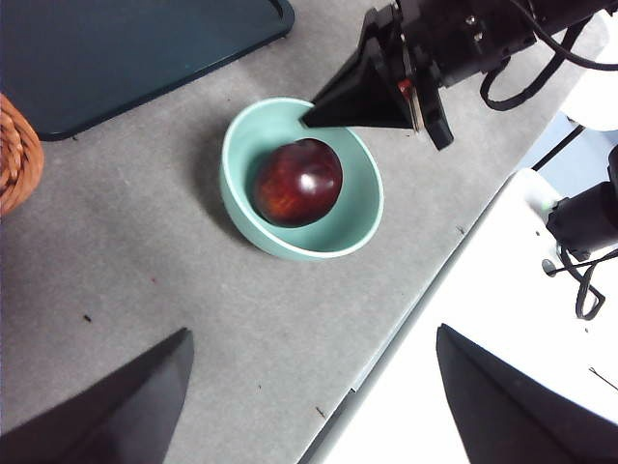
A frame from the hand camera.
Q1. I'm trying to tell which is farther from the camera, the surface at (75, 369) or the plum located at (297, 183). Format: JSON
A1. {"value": "plum located at (297, 183)"}

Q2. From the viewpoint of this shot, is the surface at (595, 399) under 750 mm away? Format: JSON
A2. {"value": true}

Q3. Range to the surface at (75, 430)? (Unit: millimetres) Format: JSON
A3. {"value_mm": 75}

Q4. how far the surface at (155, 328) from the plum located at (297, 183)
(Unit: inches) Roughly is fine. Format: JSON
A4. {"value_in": 5}

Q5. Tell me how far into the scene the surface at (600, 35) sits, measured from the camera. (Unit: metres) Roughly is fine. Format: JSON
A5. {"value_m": 0.73}

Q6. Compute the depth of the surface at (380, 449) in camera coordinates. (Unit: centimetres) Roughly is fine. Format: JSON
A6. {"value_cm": 31}

